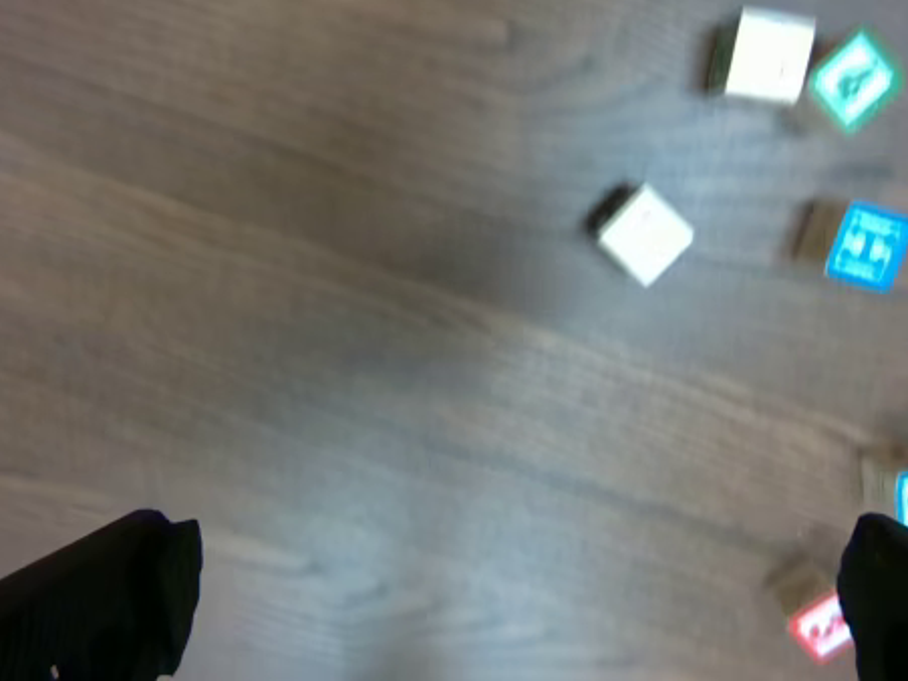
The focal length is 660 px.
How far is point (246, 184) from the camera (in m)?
0.30
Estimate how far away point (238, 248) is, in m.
0.31
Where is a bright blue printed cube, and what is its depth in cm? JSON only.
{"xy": [868, 248], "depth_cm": 27.6}
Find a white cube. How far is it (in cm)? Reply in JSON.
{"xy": [645, 234], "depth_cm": 27.6}
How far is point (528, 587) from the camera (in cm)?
35.0
